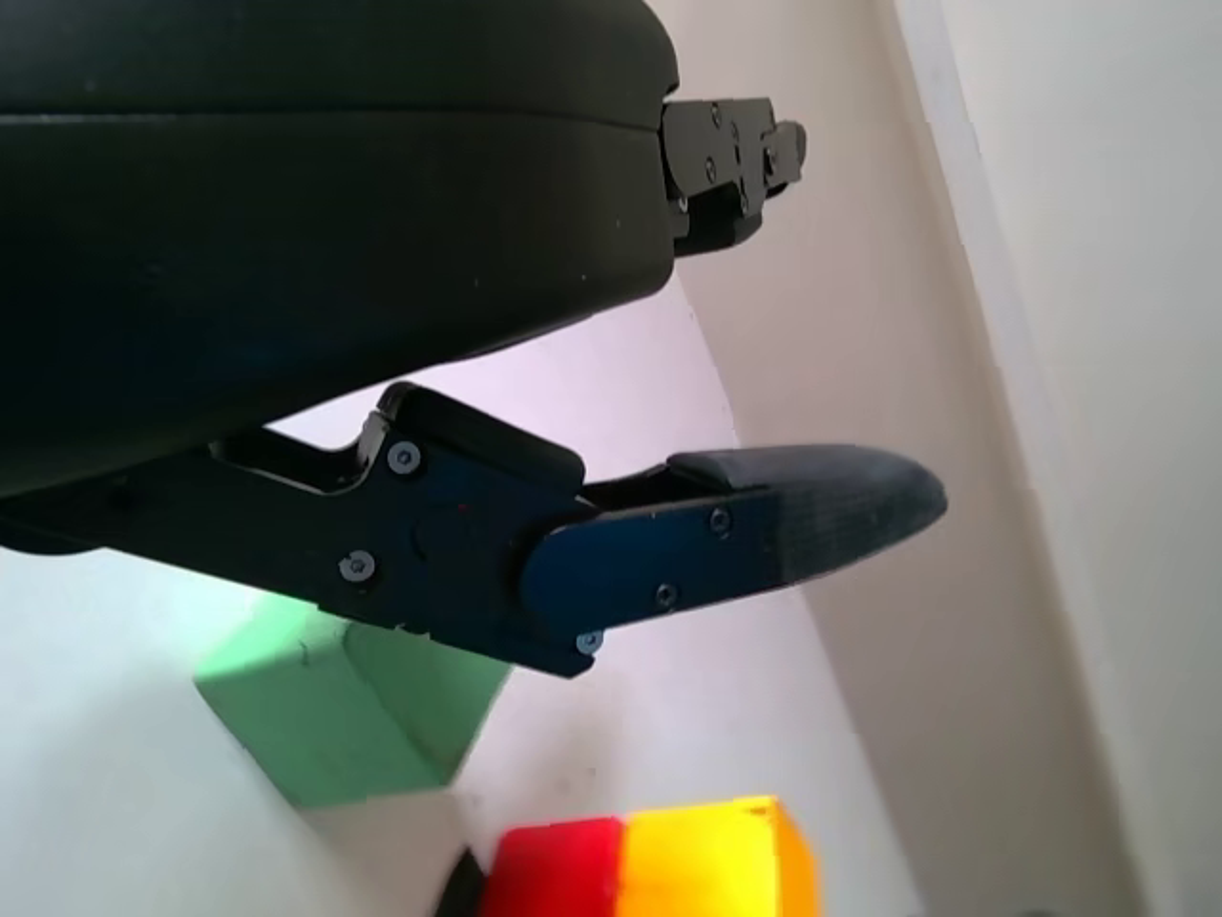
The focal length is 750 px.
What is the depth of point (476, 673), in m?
0.184
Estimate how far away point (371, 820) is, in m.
0.203
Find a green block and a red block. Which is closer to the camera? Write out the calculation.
Green block: at (350, 711), depth ≈ 16.1 cm
Red block: at (558, 870), depth ≈ 22.5 cm
Depths: 16.1 < 22.5
Closer to the camera: green block
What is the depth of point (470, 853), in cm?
23.4
